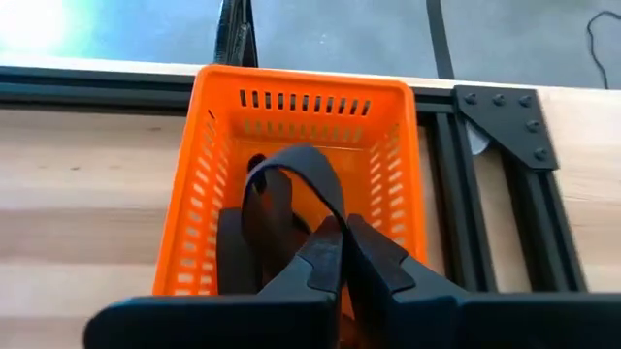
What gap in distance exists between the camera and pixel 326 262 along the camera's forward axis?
7.0cm

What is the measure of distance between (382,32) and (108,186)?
141.4 cm

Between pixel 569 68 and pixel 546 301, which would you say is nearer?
pixel 546 301

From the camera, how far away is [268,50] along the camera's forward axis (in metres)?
1.29

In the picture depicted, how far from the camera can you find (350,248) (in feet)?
0.28

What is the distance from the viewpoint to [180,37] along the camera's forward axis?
1277 mm

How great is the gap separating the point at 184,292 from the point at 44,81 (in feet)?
0.55

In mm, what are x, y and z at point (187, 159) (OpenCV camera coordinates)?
(-59, -7, 143)

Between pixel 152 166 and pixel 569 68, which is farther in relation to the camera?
pixel 569 68

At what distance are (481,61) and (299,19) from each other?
2.697 ft

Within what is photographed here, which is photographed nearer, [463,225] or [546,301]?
[546,301]

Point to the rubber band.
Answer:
(285, 184)

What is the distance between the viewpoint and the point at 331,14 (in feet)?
4.58

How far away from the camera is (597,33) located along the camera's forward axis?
151.0 cm

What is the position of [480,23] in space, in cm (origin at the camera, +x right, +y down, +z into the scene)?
(76.9, -70.7, 146.1)

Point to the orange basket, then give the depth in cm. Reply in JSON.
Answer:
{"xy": [382, 154], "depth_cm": 18.8}

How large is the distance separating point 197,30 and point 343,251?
145.2cm

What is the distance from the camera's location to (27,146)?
0.20 metres

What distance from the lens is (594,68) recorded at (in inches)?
56.20
